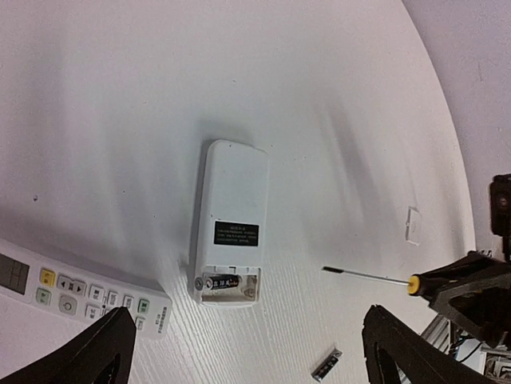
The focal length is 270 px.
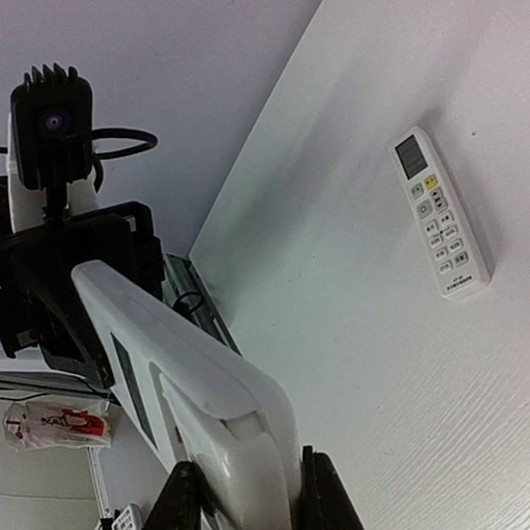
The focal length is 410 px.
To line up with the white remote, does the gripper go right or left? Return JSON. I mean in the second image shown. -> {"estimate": "right"}
